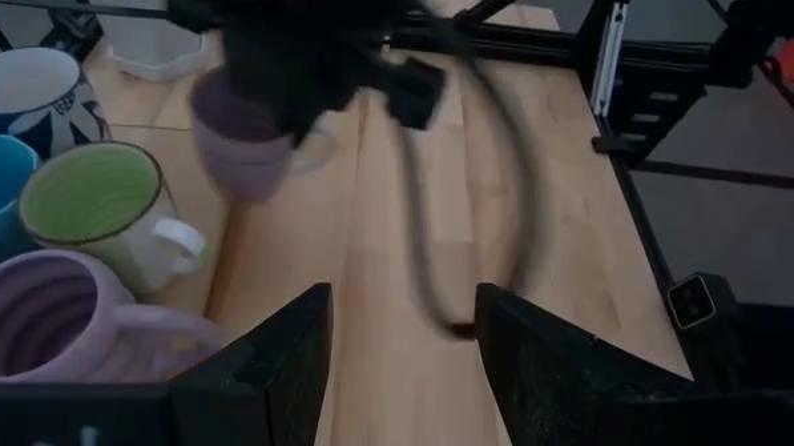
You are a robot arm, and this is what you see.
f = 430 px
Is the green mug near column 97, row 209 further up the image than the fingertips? Yes.
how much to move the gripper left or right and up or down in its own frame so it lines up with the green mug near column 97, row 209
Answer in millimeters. Left by 212 millimetres and down by 36 millimetres.
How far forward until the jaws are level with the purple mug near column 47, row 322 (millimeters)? Around 141 millimetres.
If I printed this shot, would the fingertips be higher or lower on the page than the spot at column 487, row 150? Lower.
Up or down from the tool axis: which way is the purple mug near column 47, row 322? Down.
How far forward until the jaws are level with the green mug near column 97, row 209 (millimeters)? Around 203 millimetres.
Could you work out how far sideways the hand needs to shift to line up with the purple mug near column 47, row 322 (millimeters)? Left by 220 millimetres.
